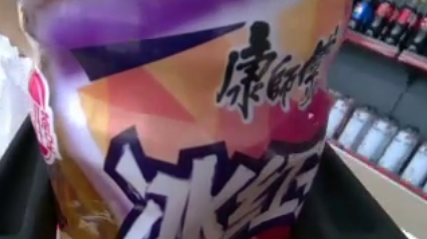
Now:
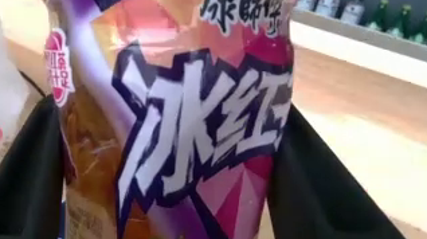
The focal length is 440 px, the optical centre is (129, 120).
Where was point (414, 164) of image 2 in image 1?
out of view
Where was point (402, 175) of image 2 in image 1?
out of view
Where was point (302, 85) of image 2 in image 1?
out of view
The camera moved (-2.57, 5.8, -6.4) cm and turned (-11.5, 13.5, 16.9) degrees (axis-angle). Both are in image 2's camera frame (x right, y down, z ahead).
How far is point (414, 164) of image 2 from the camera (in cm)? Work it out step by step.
Same point in image 1: out of view, so can't triangulate
Depth by eye ≈ 36.0 cm
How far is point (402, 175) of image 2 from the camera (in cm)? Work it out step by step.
Same point in image 1: out of view, so can't triangulate
Depth by eye ≈ 36.8 cm
